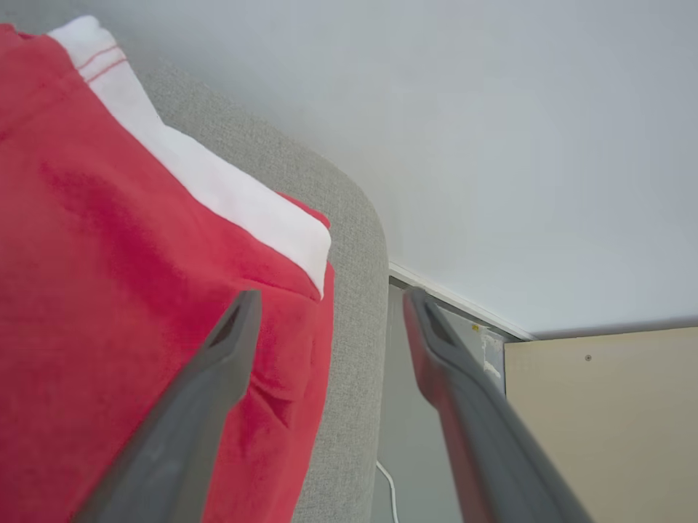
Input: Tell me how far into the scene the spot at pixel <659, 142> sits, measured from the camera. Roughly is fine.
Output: Looks like 37 cm.
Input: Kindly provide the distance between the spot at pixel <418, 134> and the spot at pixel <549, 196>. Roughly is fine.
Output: ~19 cm
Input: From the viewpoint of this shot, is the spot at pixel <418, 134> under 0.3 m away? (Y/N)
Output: N.
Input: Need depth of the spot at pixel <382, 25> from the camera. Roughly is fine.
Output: Around 32 cm.
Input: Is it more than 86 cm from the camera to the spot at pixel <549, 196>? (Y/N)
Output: N.
